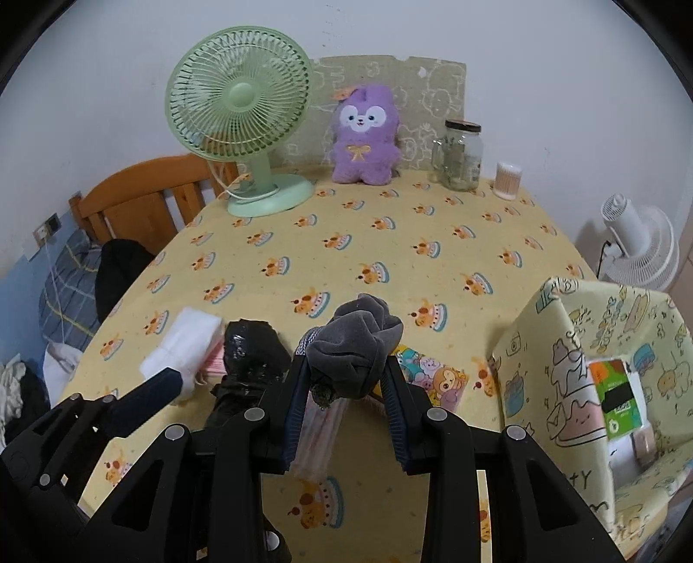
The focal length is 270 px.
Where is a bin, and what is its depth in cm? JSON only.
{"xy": [559, 368], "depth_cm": 10.1}
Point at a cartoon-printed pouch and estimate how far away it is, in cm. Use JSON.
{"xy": [433, 373], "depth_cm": 17.3}
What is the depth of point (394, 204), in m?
0.419
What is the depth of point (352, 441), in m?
0.165
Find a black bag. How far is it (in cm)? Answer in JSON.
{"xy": [251, 360], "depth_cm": 17.6}
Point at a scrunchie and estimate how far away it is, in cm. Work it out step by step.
Location: (360, 342)
Opposite edges: (323, 326), (379, 380)
Span in pixels = sqrt((379 - 323)**2 + (380 - 326)**2) = 78 px
Actual span ~ 3.2 cm
Distance = focal length * actual span / span in pixels = 270 * 3.2 / 78 = 11.1 cm
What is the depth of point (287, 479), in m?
0.146
